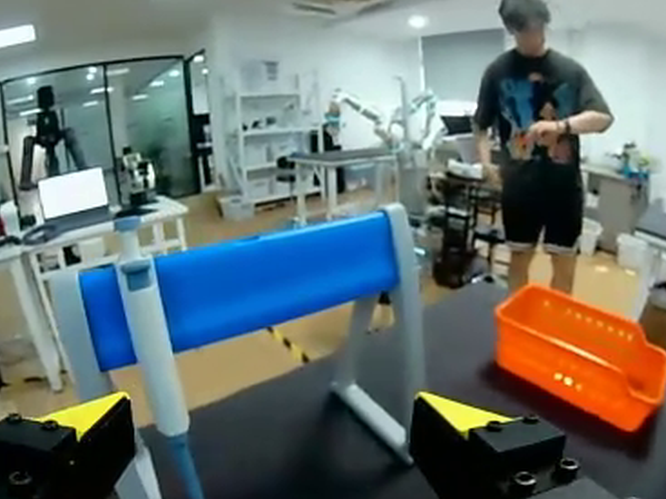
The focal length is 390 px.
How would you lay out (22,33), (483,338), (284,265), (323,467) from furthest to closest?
(22,33)
(483,338)
(323,467)
(284,265)

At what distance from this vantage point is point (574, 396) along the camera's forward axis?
43.8cm

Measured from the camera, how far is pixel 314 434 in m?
0.43

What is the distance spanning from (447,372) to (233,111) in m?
4.53

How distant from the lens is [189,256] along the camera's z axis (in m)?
0.26

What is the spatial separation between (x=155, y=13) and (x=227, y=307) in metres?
4.79

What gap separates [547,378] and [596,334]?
139 mm

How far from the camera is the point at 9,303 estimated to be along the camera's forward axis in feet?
7.49

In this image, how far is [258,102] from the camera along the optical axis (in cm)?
458.9

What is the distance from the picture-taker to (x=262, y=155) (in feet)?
15.50

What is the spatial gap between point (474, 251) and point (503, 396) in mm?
2566

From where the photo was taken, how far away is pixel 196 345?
25.5 cm

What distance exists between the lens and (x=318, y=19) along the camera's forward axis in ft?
15.53

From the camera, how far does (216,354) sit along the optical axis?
72.95 inches

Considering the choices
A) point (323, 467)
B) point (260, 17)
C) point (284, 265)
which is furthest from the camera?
point (260, 17)

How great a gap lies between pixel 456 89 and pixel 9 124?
6.76m

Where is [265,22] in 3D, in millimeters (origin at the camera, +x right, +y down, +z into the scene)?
(-763, -2972, 4362)

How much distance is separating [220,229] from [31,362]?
2517 mm

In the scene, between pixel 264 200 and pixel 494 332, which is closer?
pixel 494 332

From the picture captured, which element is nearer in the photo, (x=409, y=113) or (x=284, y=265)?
(x=284, y=265)

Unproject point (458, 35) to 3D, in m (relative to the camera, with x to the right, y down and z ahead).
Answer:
(2.101, -3.335, 5.209)

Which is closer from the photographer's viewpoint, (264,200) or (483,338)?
(483,338)

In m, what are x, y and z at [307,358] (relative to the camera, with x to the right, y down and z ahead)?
(-0.116, 0.537, 1.852)
